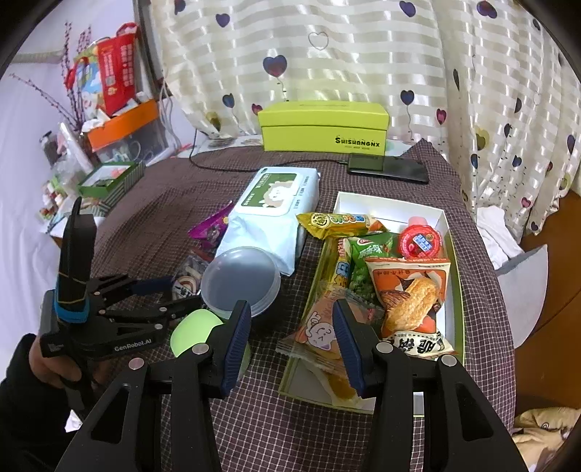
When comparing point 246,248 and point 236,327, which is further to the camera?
point 246,248

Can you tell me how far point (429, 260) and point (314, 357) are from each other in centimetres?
13.9

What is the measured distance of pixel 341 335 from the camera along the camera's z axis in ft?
0.30

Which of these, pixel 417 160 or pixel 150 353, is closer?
pixel 150 353

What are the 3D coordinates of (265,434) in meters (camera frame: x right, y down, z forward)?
(-0.020, 0.156, 0.136)

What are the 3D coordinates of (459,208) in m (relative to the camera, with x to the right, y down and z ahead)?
(0.287, -0.064, 0.293)

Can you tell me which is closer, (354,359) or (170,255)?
(354,359)

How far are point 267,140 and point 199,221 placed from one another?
0.826ft

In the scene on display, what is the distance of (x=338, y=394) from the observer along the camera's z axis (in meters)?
0.15

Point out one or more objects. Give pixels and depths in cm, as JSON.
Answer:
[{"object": "green snack box", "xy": [455, 290], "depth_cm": 17.6}]

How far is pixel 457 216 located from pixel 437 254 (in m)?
0.14

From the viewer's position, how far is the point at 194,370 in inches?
2.45

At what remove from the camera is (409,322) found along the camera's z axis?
0.477ft

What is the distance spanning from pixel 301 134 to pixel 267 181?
231mm

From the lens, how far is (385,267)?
7.25 inches

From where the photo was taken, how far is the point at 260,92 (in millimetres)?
504

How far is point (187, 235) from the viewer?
0.32 meters

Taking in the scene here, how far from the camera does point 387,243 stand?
21.8 cm
